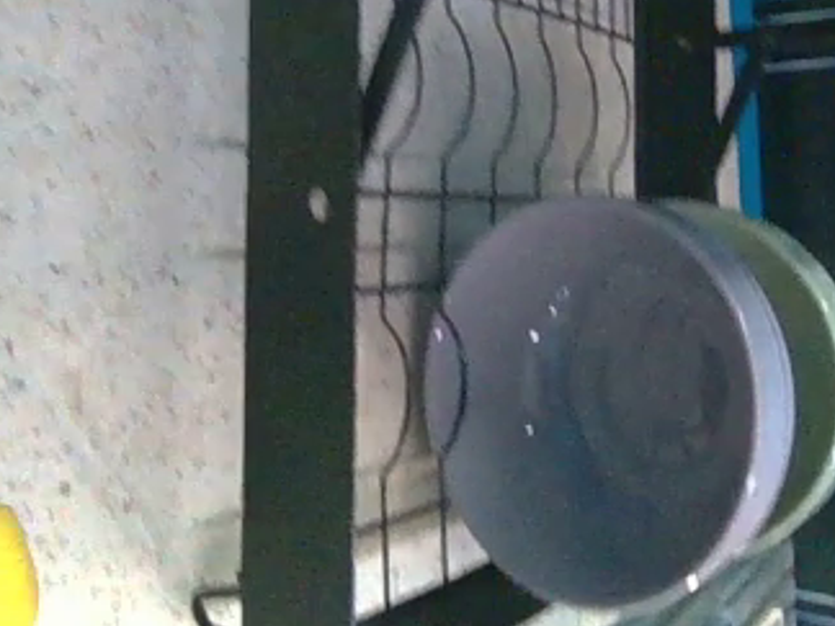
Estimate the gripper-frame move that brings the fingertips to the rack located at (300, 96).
Left by 7.3 cm, then down by 4.3 cm, then forward by 22.9 cm.

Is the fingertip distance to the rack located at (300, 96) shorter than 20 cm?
No.

